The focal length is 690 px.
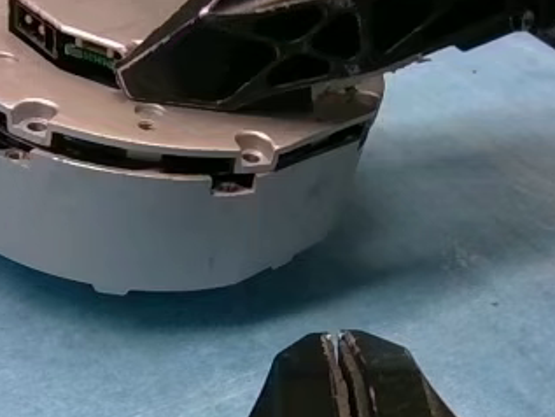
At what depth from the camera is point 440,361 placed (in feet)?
0.510

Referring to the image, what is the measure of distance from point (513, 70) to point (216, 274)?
226mm

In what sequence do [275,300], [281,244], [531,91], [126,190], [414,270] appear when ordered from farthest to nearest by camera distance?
[531,91], [414,270], [275,300], [281,244], [126,190]

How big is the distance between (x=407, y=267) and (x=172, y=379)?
2.90 inches

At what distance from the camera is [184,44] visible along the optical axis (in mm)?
111

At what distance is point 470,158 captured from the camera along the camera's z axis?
0.777 ft

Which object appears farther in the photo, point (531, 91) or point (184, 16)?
point (531, 91)

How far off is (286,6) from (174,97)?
0.024 meters

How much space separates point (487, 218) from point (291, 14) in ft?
0.402

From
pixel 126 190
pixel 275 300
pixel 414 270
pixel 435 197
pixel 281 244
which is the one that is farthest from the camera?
pixel 435 197

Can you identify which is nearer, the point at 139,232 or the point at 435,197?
the point at 139,232

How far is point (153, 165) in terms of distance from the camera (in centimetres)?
10.8

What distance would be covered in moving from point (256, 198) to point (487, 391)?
0.074 m

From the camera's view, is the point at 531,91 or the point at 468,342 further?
the point at 531,91

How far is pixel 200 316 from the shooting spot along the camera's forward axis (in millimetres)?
147

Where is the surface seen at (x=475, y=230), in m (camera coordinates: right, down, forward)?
(0.058, 0.007, 0.204)

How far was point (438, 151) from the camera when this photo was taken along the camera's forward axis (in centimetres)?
23.6

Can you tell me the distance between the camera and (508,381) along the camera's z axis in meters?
0.156

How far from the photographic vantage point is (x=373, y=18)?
4.42 inches

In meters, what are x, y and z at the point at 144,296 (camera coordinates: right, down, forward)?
(-0.029, 0.019, 0.148)

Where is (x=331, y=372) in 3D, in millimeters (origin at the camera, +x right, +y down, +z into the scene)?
(7, 20, 81)

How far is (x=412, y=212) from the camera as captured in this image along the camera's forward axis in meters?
0.202

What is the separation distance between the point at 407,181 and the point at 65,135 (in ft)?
0.430
